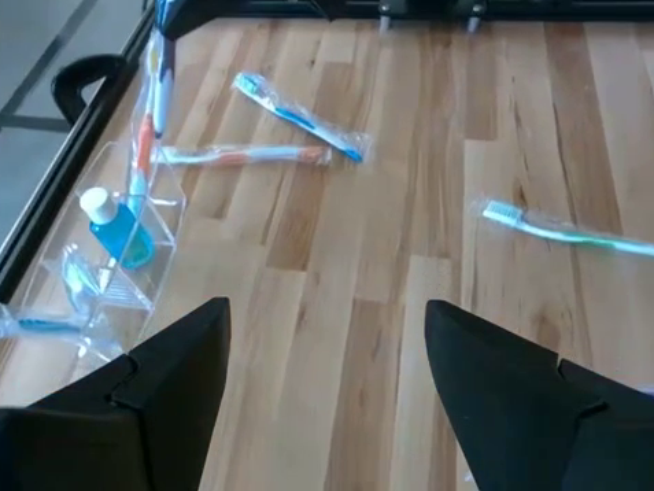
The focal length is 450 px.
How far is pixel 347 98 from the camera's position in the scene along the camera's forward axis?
0.510 meters

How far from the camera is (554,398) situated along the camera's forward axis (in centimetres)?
6.5

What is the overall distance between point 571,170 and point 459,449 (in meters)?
0.282

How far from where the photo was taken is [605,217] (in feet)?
1.349

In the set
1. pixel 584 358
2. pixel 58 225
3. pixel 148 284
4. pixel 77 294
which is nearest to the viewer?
pixel 77 294

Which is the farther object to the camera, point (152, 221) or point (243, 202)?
point (243, 202)

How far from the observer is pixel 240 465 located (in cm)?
31.5

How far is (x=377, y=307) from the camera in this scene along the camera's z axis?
376 millimetres

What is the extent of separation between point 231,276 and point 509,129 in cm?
31.9

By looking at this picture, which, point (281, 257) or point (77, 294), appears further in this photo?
point (281, 257)

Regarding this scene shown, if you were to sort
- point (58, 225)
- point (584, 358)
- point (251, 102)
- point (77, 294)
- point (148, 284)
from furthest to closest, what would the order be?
point (251, 102)
point (58, 225)
point (148, 284)
point (584, 358)
point (77, 294)

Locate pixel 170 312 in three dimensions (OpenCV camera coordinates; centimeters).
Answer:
(-13.8, 5.9, 38.1)

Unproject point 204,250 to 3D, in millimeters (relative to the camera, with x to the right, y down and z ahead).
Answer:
(-116, 5, 413)

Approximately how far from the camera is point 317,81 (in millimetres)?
527

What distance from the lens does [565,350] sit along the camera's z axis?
35.1cm

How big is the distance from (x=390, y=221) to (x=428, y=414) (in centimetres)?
17.2

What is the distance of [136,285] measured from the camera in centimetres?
39.4

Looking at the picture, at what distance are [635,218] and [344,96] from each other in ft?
1.005

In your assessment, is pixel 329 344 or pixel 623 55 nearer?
pixel 329 344

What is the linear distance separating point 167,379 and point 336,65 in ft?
1.747

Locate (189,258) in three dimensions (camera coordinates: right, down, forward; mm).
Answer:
(-129, 12, 409)

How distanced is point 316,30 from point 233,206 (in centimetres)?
29.0

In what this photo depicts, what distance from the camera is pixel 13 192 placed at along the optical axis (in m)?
1.654
